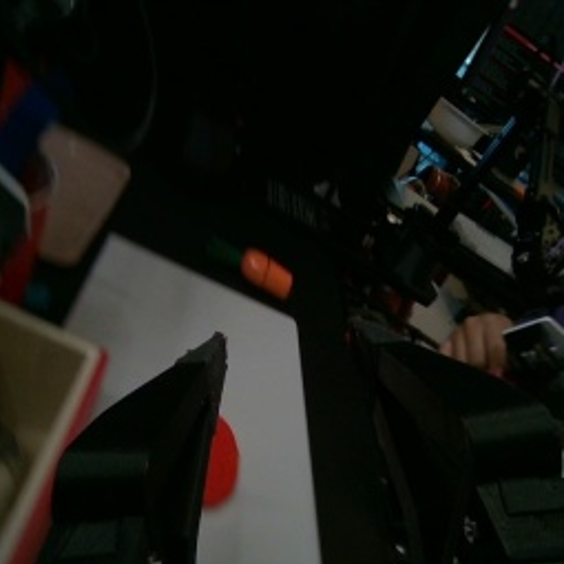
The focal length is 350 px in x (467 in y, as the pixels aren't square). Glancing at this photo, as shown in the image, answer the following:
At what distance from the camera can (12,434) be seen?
0.247 metres

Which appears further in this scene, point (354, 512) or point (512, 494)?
point (354, 512)

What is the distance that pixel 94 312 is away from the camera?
13.69 inches

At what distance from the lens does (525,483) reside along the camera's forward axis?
0.071 meters

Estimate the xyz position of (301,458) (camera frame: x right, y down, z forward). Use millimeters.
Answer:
(21, 138, 359)

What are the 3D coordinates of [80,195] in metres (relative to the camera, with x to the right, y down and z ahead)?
(-0.255, -0.082, 0.435)

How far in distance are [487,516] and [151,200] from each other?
0.507 metres

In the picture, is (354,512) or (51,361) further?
(354,512)

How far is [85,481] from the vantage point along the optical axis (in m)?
0.069

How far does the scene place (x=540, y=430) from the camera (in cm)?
7.3

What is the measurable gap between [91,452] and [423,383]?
7.9 cm

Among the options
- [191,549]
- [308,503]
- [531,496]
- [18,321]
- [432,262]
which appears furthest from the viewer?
[432,262]

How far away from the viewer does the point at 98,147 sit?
516 millimetres

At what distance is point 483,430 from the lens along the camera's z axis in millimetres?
73

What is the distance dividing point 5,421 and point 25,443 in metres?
0.018

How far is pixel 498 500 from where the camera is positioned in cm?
6.9

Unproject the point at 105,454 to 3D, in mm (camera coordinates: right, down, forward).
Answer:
(-37, 27, 71)

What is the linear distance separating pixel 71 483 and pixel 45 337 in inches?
7.52

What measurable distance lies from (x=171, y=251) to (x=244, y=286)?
0.103m

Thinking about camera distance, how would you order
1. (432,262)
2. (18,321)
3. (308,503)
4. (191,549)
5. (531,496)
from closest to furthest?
(531,496) < (191,549) < (18,321) < (308,503) < (432,262)

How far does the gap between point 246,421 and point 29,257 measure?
22.9cm

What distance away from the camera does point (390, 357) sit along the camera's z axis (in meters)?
0.107
